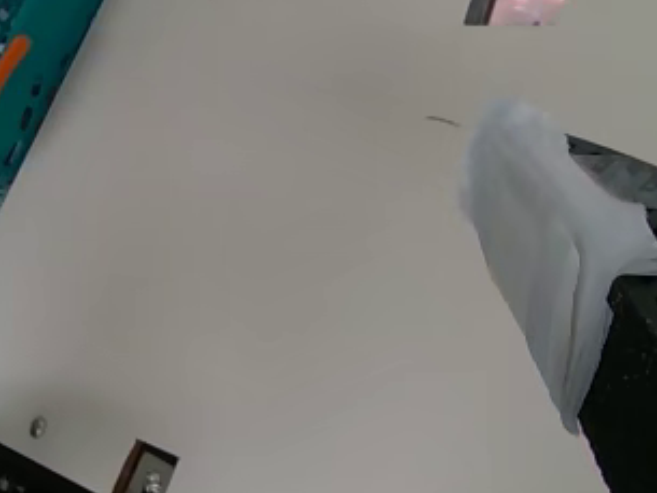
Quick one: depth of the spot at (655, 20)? ~480 millimeters.
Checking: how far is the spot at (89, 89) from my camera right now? ~701 millimeters.
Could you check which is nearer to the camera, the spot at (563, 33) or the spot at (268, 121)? The spot at (563, 33).
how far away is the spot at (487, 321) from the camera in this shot ~463 millimeters.
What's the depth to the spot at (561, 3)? ~513 millimeters.
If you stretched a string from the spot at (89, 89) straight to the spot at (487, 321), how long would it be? ~411 millimeters.
